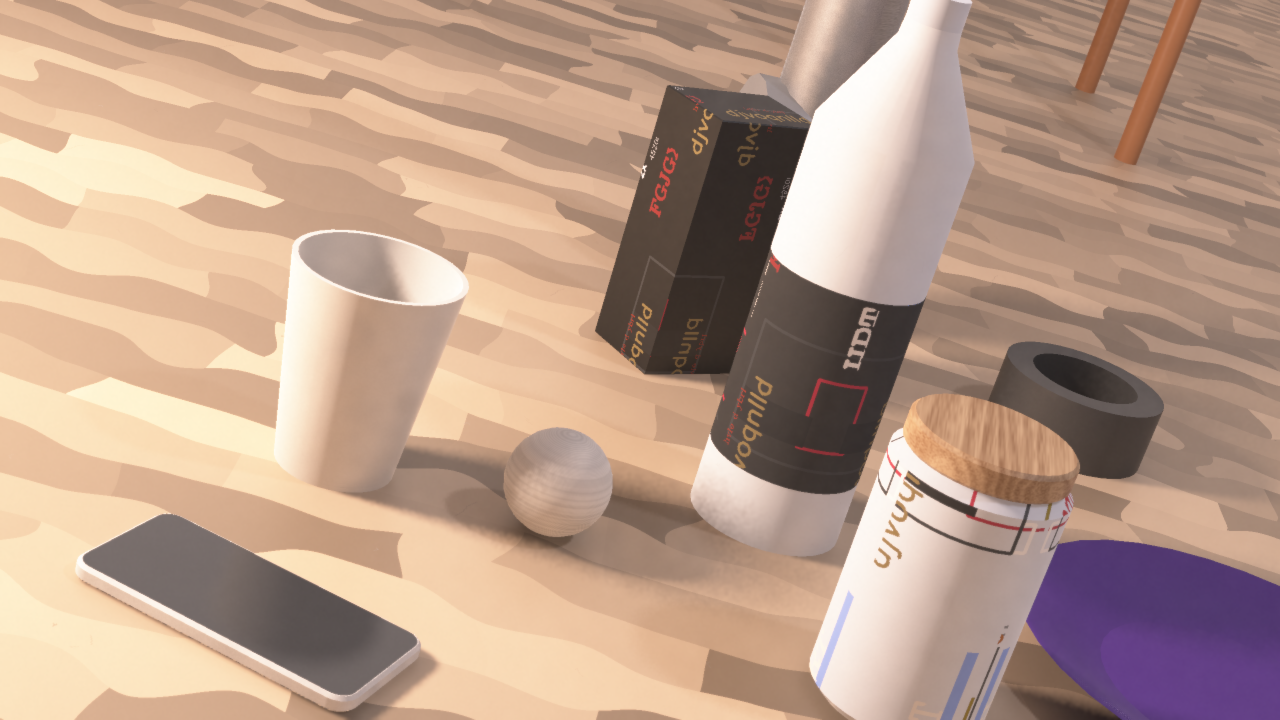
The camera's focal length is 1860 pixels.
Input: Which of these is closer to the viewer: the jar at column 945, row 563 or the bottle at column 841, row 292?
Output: The jar is nearer the lens.
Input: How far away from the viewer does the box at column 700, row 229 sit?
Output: I'd estimate 117 cm.
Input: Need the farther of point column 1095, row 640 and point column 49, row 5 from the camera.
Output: Point column 49, row 5, by depth.
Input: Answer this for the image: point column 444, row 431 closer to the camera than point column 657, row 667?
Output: No.
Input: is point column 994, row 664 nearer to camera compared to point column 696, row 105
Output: Yes.
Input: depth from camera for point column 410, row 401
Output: 94 cm, roughly.
